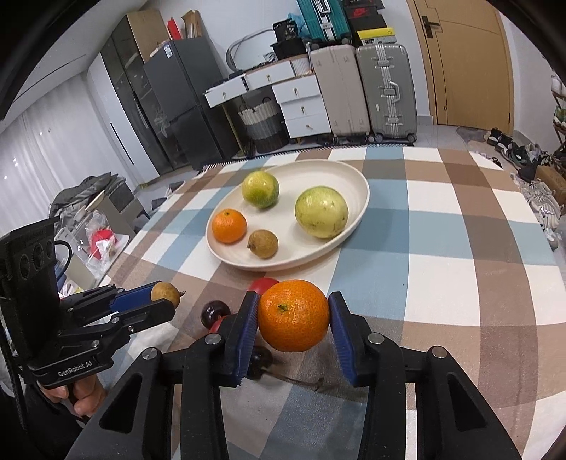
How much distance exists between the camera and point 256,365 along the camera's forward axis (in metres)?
0.127

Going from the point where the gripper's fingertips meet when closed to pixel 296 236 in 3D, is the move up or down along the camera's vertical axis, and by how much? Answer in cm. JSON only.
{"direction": "up", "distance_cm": 4.6}

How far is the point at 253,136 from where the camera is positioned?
65.99 inches

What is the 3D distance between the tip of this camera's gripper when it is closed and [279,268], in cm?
6.1

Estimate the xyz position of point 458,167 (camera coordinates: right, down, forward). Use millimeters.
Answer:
(247, -117, 239)

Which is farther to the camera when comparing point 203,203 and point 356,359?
point 203,203

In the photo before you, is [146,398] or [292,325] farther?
[292,325]

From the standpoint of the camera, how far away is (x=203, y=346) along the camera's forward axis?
72 millimetres

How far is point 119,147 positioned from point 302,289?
12.244 ft

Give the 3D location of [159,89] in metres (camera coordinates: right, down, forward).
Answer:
(-1.317, -1.531, 1.412)

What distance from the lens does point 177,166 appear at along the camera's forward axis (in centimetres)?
231.8

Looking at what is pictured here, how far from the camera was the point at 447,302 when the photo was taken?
132 mm

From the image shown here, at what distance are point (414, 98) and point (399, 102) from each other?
0.376 feet

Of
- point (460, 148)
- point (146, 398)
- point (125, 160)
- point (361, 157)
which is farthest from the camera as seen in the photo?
point (125, 160)

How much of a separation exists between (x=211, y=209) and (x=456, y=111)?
211.9 centimetres

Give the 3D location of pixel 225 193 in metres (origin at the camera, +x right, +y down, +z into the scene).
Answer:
(-0.124, -0.095, 0.372)

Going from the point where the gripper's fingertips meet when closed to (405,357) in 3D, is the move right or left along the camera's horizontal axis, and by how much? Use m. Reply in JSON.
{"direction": "right", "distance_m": 0.044}

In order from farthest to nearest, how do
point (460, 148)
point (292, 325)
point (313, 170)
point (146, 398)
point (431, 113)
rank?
point (431, 113), point (460, 148), point (313, 170), point (292, 325), point (146, 398)

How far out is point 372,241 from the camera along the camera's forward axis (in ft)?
0.651

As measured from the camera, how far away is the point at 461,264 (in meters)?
0.147

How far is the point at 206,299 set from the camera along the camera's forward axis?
0.208 m

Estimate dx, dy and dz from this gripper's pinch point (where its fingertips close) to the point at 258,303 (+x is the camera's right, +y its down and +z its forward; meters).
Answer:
(-0.020, -0.005, -0.014)

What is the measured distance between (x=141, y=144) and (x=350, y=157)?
303.1 centimetres

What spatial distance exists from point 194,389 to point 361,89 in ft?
5.245

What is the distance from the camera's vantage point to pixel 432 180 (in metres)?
0.234

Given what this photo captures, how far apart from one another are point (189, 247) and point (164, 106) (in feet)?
7.293

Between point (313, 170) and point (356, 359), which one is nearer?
point (356, 359)
